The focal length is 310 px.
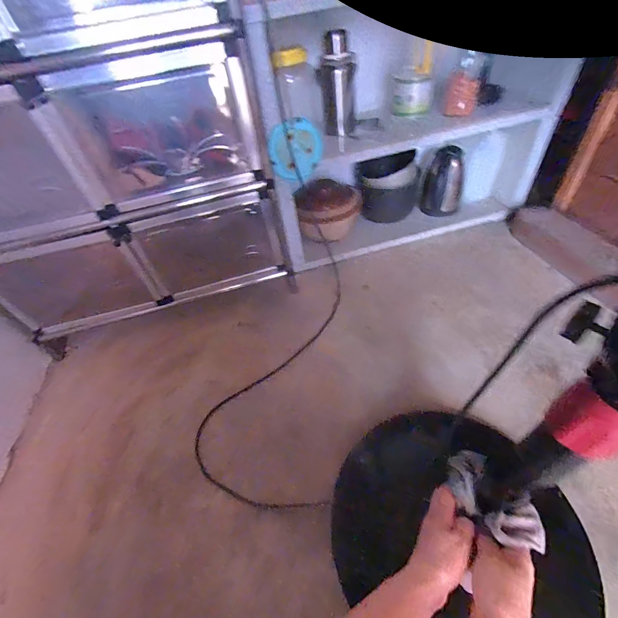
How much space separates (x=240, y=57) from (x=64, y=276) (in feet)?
2.242

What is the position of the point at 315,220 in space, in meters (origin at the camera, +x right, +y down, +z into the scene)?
(0.021, -0.304, 1.063)

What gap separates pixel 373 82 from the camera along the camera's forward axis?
879 mm

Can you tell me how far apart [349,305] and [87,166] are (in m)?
0.718

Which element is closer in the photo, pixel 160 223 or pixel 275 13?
pixel 275 13

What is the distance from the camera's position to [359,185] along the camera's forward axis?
1.058 m

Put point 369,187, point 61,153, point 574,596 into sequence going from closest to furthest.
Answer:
point 574,596, point 61,153, point 369,187

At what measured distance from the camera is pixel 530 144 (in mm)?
1003

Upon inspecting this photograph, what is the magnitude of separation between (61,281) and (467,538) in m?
1.013

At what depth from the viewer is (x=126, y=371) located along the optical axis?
35.33 inches

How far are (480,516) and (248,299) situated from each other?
80.7 centimetres

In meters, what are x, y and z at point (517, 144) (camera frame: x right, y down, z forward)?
(0.681, -0.536, 1.014)

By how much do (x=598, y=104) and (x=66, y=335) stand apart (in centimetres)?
162.0

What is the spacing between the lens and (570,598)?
49.3cm

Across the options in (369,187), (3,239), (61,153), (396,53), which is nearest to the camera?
(61,153)

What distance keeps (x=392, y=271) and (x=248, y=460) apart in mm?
726

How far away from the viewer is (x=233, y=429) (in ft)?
2.418

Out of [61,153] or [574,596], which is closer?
[574,596]

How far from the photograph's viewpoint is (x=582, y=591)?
0.488 m

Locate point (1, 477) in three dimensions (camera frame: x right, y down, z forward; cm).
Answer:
(-68.1, 37.2, 68.7)

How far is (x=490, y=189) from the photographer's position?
3.656 ft

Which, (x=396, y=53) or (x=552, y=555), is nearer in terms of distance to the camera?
(x=552, y=555)

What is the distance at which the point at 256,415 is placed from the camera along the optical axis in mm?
751
